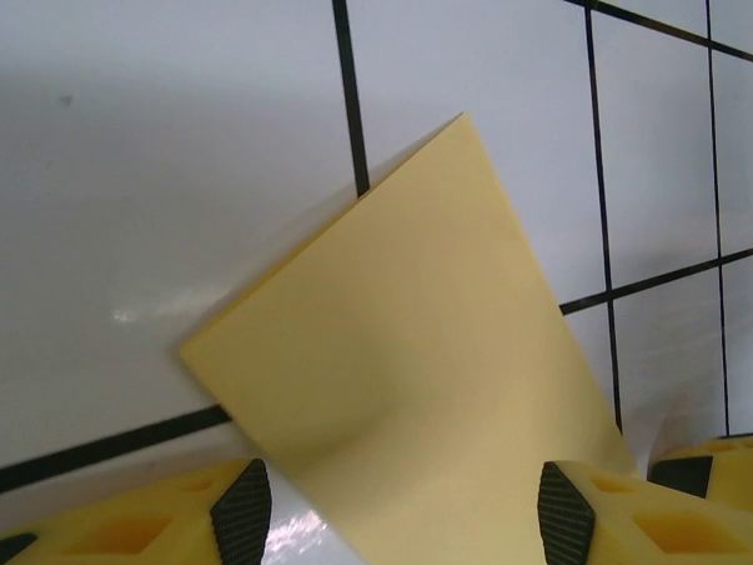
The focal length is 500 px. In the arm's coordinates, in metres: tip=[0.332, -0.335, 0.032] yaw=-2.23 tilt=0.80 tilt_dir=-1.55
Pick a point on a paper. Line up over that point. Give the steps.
Paper: at (412, 363)
Where the gripper would land: (343, 455)
Error right in the image ~ 0.019 m
Error up in the image ~ 0.020 m
Image right, in the arm's axes = (cos(yaw), sin(yaw)) = (cos(-2.23), sin(-2.23)) = (-0.612, -0.790)
Image up, in the arm's axes = (-sin(yaw), cos(yaw)) = (0.790, -0.612)
Move = error right * image right + error up * image up = 0.019 * (-0.612, -0.790) + 0.020 * (0.790, -0.612) = (0.004, -0.027) m
Target = tip + move = (0.332, -0.335) + (0.004, -0.027) = (0.336, -0.362) m
Length of the move = sqrt(0.004**2 + (-0.027)**2) = 0.027 m
Lined up before the move (within 0.02 m)? 0.027 >= 0.02, so no
